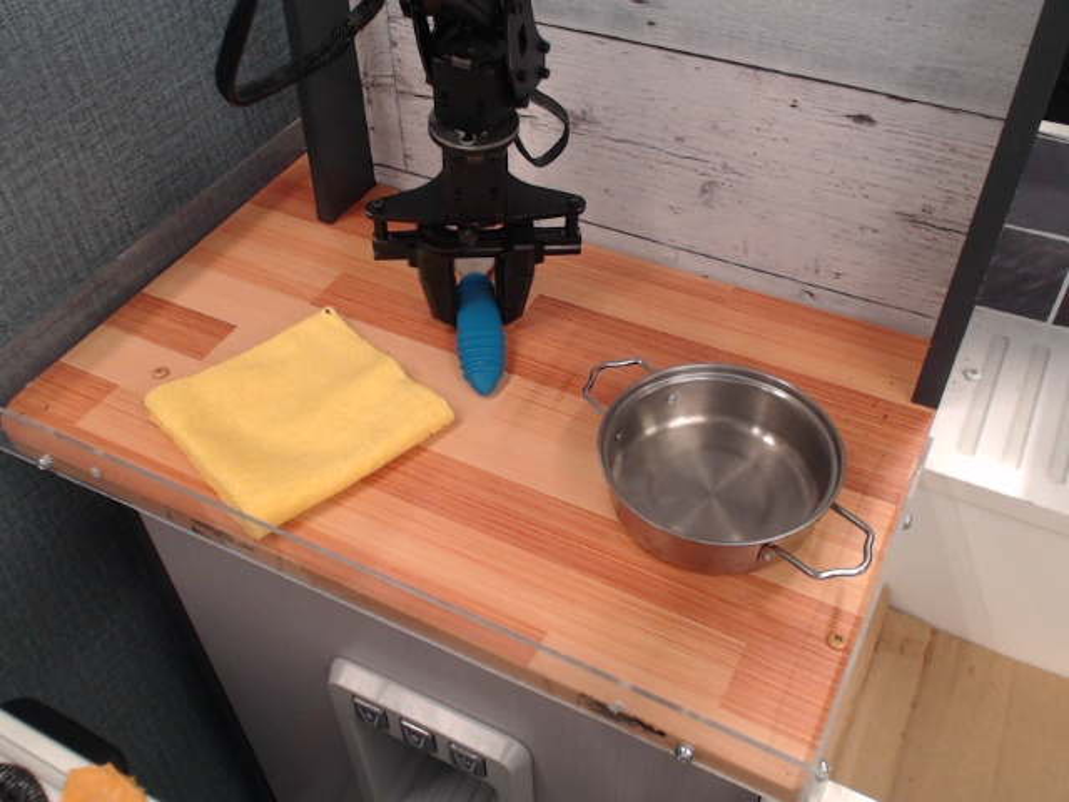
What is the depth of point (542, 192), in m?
0.486
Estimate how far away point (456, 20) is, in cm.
39.3
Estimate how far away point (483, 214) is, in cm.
47.0
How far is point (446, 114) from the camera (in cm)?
43.5
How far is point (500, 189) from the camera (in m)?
0.460
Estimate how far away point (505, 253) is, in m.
0.488
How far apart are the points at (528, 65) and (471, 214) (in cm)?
7.4
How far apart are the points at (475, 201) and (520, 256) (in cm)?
3.7
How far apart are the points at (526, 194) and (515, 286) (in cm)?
4.5
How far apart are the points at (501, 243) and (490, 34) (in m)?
0.100
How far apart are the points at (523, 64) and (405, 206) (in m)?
0.093
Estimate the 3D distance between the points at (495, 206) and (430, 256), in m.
0.040
